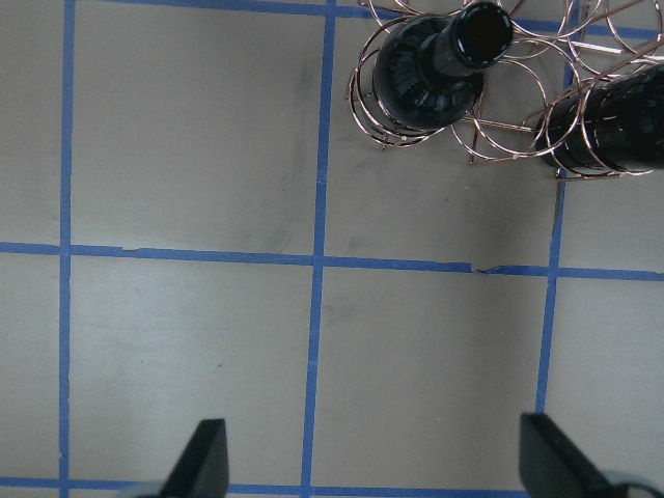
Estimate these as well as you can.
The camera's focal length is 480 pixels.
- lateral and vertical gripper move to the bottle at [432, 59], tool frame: 4.0 centimeters to the right, 15.1 centimeters up
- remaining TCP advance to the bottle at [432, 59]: 11.1 centimeters
